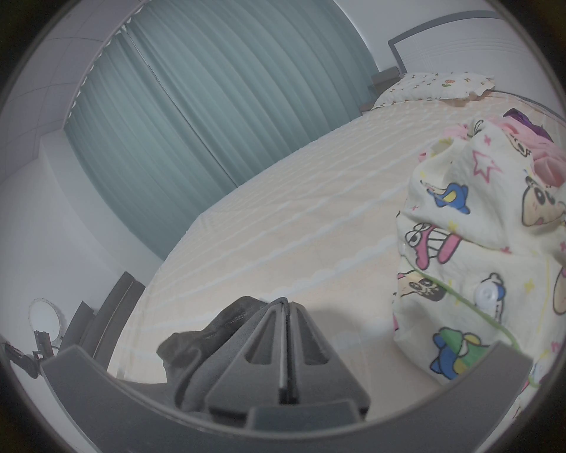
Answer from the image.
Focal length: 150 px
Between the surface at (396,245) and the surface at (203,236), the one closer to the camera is the surface at (396,245).
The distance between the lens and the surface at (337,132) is 28.8 inches.
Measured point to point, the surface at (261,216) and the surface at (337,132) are 27.1 inches apart.
